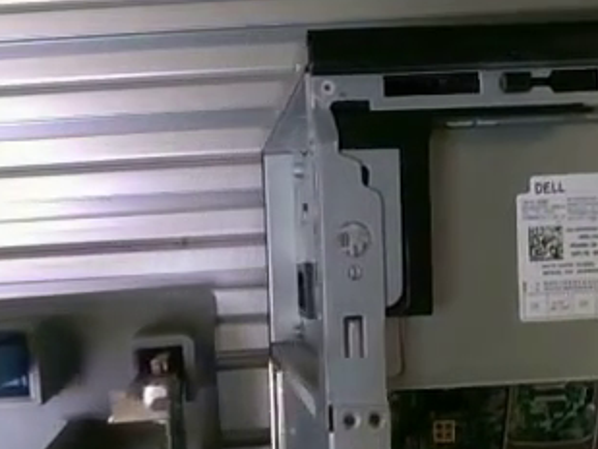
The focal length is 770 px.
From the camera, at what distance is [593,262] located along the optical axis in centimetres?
23.5

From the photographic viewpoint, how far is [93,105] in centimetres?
37.2

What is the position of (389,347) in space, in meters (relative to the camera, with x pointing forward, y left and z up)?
(0.225, -0.026, -0.036)

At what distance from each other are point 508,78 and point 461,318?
0.068 metres

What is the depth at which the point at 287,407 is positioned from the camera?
317 millimetres

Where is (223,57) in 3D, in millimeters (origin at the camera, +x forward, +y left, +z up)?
(381, 38, 81)

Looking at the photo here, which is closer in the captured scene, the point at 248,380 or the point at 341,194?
the point at 341,194

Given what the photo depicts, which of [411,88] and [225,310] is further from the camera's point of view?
[225,310]

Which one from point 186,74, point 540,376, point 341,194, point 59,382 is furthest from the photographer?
point 186,74

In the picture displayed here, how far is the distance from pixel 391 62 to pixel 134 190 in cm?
18.7

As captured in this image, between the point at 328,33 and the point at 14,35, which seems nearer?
the point at 328,33

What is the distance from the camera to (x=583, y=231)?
235 millimetres

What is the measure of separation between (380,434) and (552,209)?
3.30 inches

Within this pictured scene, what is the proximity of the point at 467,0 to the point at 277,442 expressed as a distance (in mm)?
235

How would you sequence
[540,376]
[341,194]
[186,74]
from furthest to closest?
[186,74] > [540,376] > [341,194]

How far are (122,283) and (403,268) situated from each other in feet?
0.631

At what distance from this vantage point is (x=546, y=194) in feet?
0.770

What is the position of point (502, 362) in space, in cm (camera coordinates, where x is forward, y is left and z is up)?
(23.0, -5.9, -4.1)

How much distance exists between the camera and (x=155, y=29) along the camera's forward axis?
378 millimetres

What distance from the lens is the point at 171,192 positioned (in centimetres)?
37.4

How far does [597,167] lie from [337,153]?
0.263 feet

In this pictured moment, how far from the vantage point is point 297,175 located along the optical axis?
353mm

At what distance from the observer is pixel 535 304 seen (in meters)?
0.232
